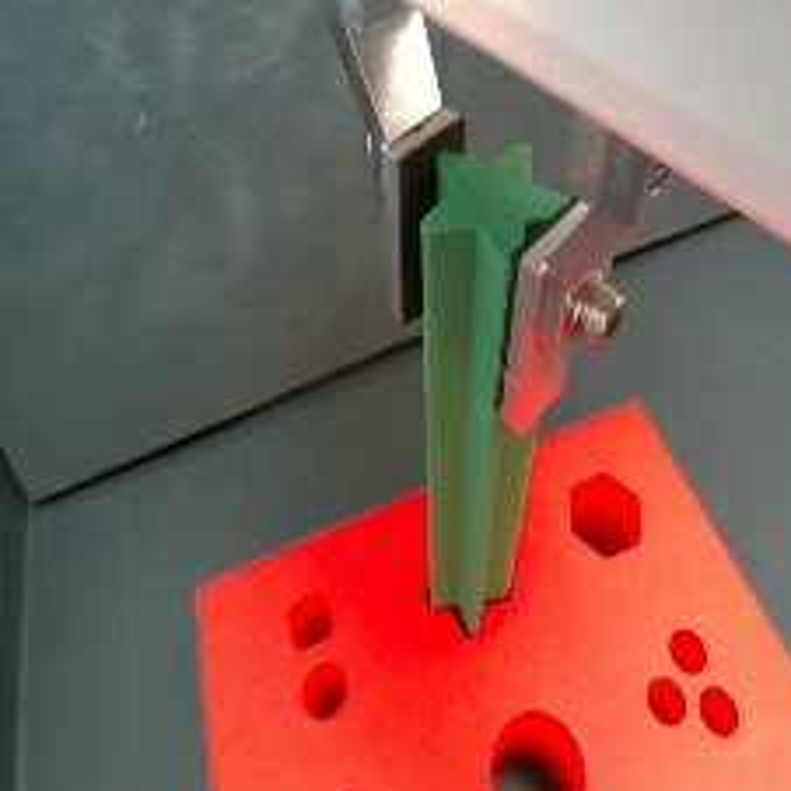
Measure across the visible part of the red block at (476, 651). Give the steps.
Physical size: about 24.7 cm
Endpoints: (201, 651), (785, 651)
Apparent size = 785 - 201 = 584 px
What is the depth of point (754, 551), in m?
0.305
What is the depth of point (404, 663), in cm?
23.0
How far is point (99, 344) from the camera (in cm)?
32.6
